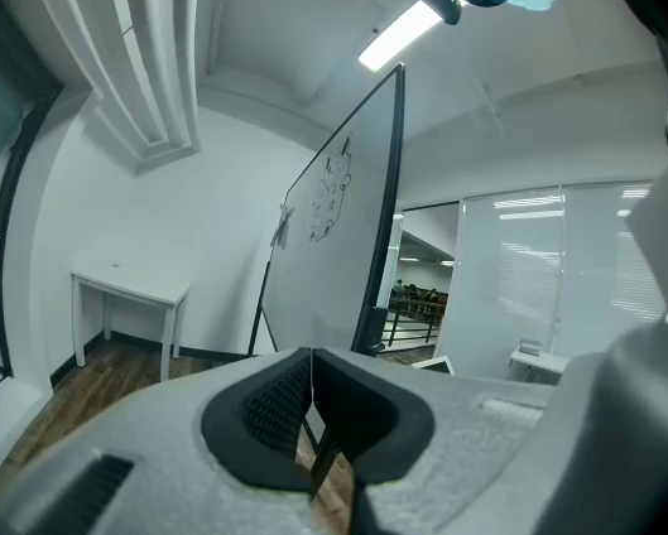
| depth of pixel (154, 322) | 1.37 meters |
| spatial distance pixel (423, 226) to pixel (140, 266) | 4.11 meters |
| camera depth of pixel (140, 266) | 1.26 meters |
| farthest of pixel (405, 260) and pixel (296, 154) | Pixel (405, 260) |
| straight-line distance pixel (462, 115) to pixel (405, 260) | 2.70 meters |
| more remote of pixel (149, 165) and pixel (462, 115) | Pixel (462, 115) |
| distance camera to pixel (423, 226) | 3.36 meters |
